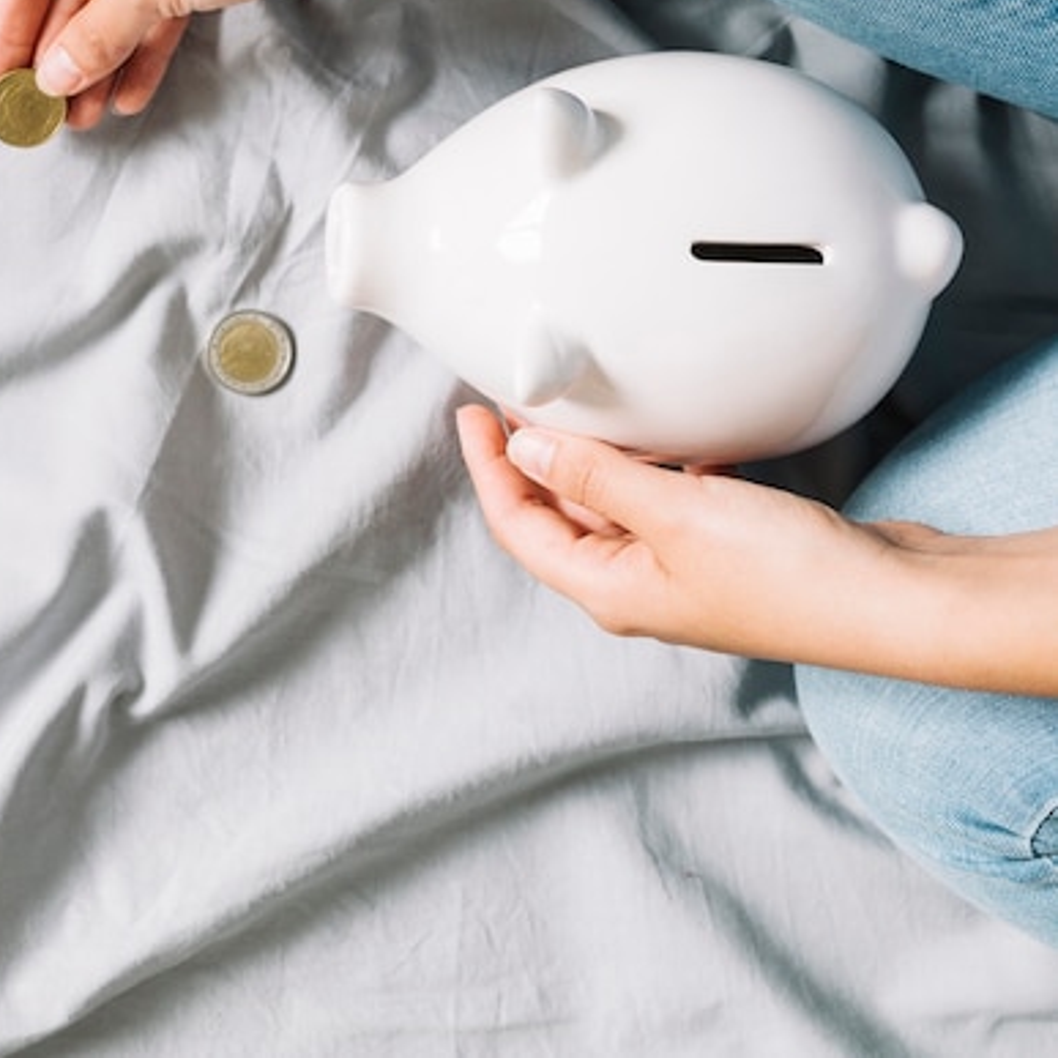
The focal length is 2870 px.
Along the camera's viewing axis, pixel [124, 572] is eighty-six centimetres out.
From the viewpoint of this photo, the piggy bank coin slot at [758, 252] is seventy-six centimetres away.
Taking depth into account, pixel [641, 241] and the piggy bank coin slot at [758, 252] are three centimetres apart.
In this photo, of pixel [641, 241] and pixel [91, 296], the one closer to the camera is pixel [641, 241].
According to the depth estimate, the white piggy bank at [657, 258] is seventy-five centimetres from the camera.
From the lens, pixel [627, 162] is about seventy-six centimetres away.
